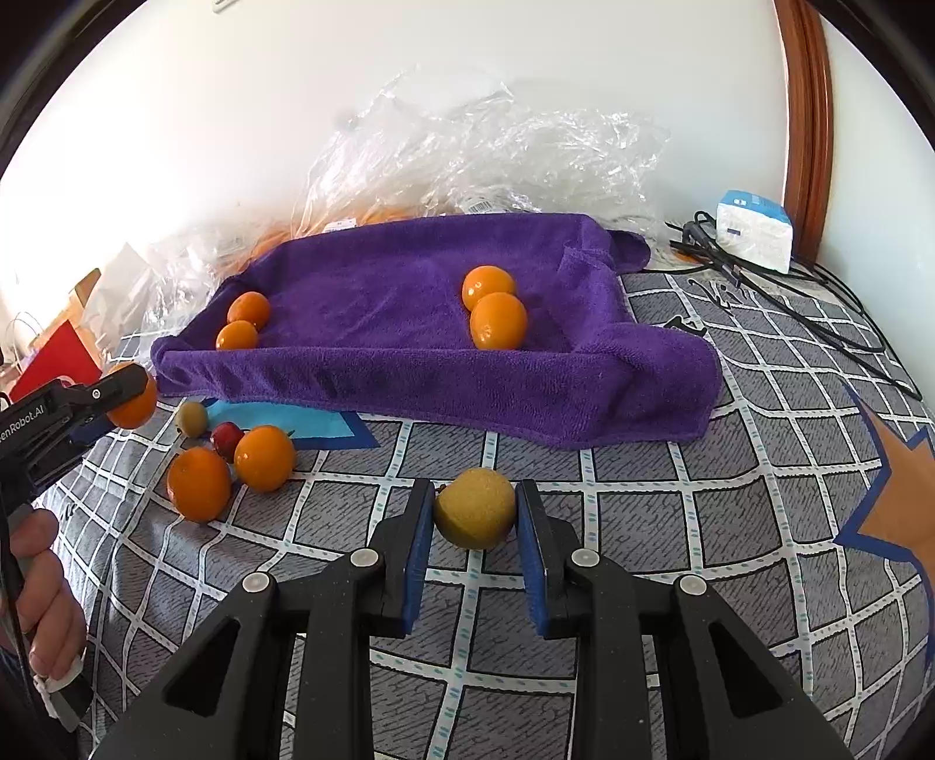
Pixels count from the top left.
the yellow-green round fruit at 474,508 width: 1 inch
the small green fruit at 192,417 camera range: 7 inches
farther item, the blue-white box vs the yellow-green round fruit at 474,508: the blue-white box
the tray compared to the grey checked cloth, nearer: the grey checked cloth
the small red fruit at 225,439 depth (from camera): 6 inches
